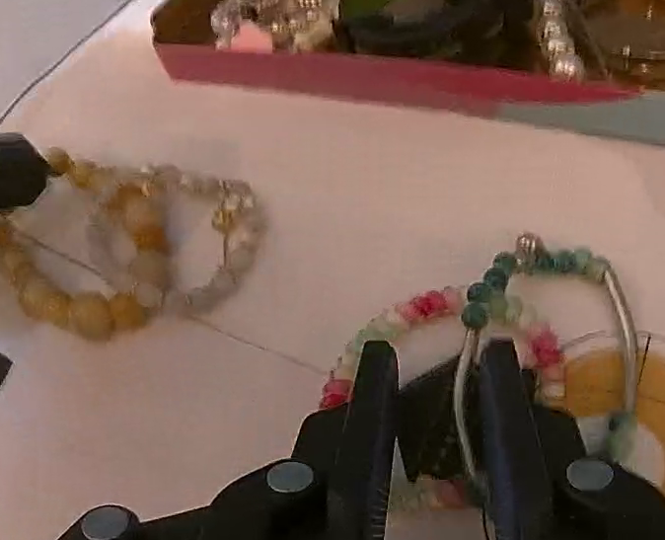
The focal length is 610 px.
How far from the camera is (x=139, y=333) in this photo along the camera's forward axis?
16.0 centimetres

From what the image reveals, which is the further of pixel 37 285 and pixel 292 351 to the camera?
pixel 37 285

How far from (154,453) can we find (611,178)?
13.9 centimetres

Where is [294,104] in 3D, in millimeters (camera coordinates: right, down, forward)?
(-14, -56, 203)

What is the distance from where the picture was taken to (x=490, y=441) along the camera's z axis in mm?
94

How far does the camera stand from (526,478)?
80mm

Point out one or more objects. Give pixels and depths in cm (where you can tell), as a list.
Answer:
- gold bangle (653, 25)
- pink-and-green bead bracelet (421, 308)
- pink-sided tin (384, 81): 18.6 cm
- teal bead bracelet (552, 263)

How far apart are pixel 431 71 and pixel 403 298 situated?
2.88 inches

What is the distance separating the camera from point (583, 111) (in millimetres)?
159

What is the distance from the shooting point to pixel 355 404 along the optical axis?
98mm

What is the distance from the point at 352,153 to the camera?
0.596ft

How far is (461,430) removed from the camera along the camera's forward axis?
124 mm

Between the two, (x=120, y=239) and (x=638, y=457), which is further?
(x=120, y=239)

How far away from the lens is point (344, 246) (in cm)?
16.1

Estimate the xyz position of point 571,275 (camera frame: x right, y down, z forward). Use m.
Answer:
(0.057, 0.002, 0.138)

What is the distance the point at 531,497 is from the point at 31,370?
0.467ft

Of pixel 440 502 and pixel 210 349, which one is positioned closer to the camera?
pixel 440 502

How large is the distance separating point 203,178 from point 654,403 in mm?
145
